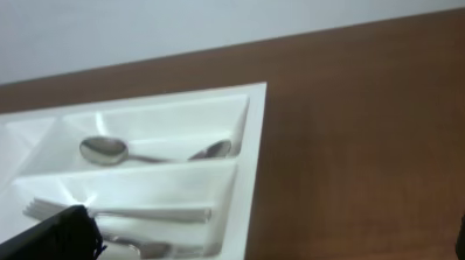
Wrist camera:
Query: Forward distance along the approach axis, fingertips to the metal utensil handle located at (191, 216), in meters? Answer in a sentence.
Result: The along-axis distance from the fingertips to the metal utensil handle located at (191, 216) works out to 0.231 m.
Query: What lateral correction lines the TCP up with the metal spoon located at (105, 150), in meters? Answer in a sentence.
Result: Lining my fingers up with the metal spoon located at (105, 150) takes a sideways move of 0.219 m to the left.
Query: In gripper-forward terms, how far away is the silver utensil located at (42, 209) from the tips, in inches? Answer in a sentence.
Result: Projected onto the approach axis, the distance from the fingertips to the silver utensil located at (42, 209) comes to 9.6 in.
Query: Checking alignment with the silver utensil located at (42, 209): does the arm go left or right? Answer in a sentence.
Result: In the photo, the silver utensil located at (42, 209) is found to the left of the gripper.
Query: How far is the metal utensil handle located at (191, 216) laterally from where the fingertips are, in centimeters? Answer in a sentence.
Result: Lining my fingers up with the metal utensil handle located at (191, 216) takes a sideways move of 8.9 cm to the left.
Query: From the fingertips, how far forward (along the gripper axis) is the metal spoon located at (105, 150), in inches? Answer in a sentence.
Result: Projected onto the approach axis, the distance from the fingertips to the metal spoon located at (105, 150) comes to 13.1 in.
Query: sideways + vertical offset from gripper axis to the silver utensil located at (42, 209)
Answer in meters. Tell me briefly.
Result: Go 0.255 m to the left and 0.221 m down.
